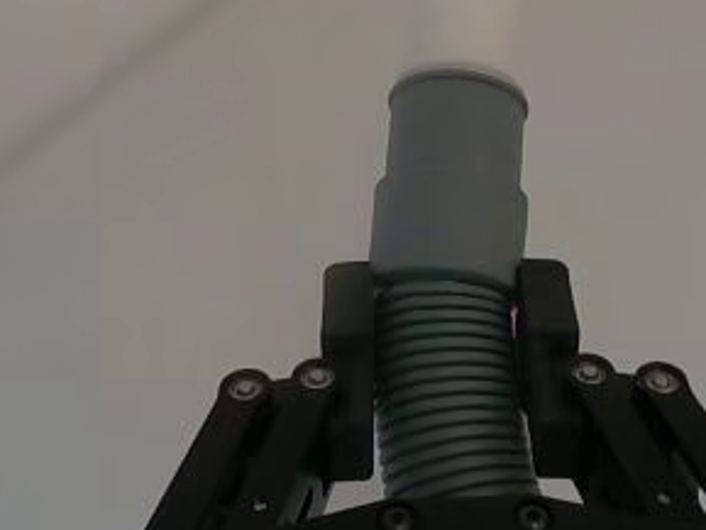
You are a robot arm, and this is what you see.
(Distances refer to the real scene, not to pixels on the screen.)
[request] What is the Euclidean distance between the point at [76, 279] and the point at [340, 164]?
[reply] 112 millimeters
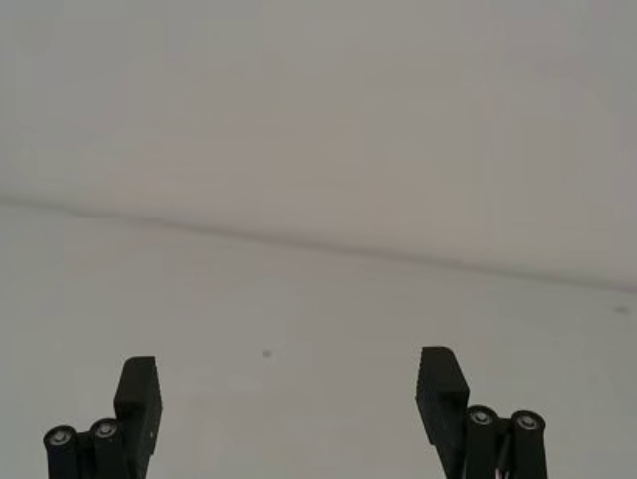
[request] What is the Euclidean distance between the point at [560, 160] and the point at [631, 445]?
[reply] 213 millimeters
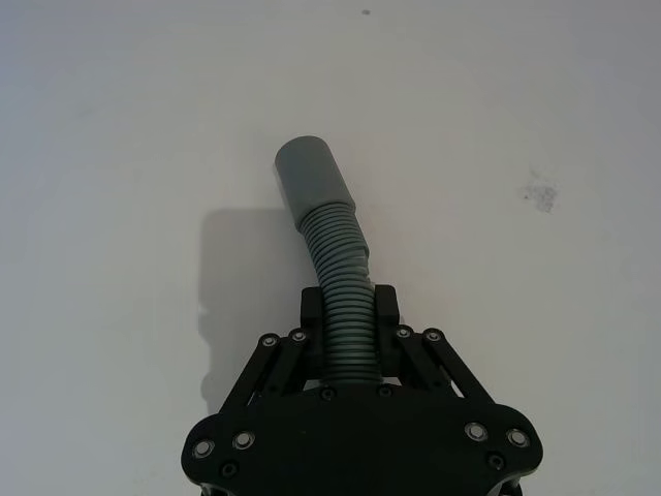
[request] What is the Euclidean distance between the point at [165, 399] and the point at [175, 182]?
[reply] 119 millimeters
